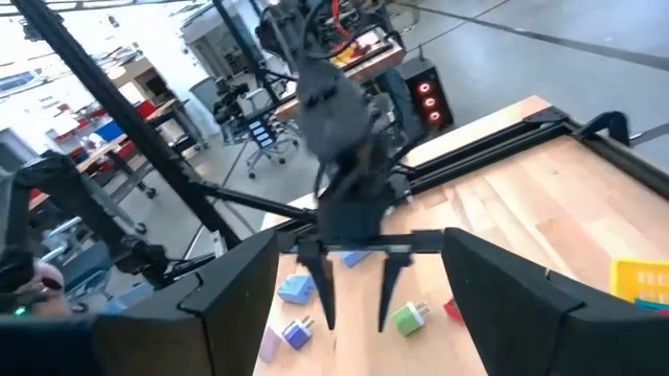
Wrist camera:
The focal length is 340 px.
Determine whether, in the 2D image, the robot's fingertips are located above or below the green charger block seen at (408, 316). The robot's fingertips appear above the green charger block seen at (408, 316) in the 2D image.
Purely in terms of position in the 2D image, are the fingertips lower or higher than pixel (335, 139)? The fingertips are lower in the 2D image.
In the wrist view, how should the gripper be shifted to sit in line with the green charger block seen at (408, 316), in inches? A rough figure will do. About 3 inches right and 10 inches down.
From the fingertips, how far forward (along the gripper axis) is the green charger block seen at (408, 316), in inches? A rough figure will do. Approx. 10 inches.
